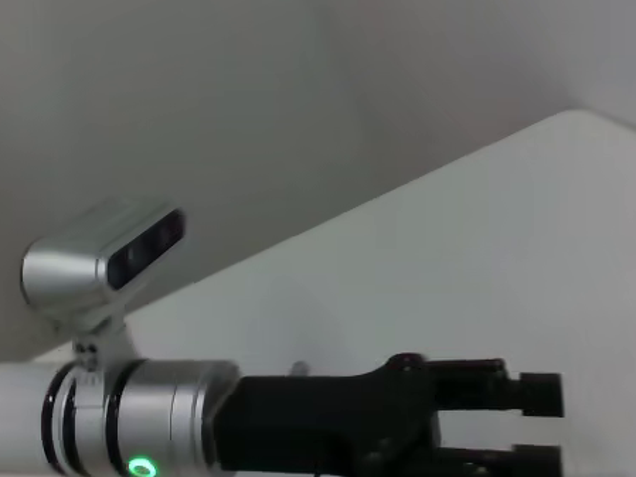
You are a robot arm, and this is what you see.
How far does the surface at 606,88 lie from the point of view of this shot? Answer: About 73 centimeters.
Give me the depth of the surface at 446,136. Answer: 114 centimeters.
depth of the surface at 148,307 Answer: Roughly 75 centimeters.
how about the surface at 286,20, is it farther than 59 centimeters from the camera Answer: Yes
